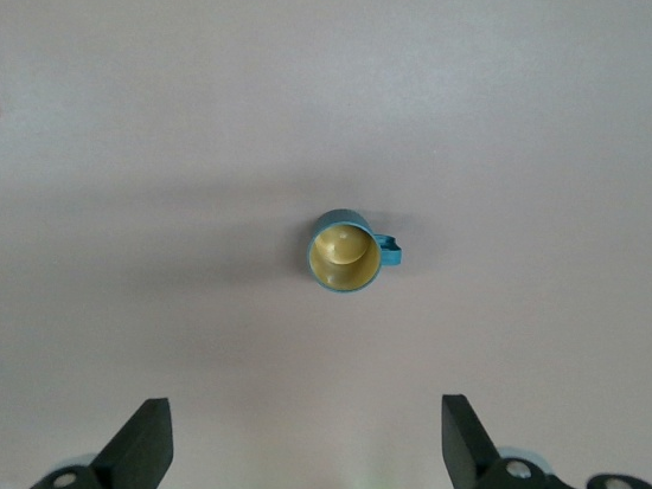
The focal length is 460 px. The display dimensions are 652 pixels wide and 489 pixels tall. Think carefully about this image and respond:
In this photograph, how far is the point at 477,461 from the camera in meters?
0.113

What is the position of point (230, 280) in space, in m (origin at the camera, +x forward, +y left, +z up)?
(0.607, 0.125, -0.047)

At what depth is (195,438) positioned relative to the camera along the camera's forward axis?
2.204ft

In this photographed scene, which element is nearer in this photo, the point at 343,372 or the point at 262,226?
the point at 262,226

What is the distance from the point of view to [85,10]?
0.525m

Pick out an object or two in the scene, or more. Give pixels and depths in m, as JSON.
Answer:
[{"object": "cup", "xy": [346, 252], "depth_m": 0.581}]

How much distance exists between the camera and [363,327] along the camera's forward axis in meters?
0.621

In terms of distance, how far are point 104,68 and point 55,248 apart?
23.9 cm

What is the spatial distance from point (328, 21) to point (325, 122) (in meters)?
0.113

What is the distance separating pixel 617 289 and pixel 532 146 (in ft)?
0.756

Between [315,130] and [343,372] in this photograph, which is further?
[343,372]

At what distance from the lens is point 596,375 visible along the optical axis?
63.3cm

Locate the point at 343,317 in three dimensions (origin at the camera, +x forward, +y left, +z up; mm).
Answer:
(618, -24, -99)

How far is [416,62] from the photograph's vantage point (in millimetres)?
530

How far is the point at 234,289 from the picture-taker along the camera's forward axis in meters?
0.610

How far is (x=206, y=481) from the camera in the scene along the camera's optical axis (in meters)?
0.691

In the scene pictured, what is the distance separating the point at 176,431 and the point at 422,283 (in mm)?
413

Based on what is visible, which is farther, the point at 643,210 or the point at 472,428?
the point at 643,210
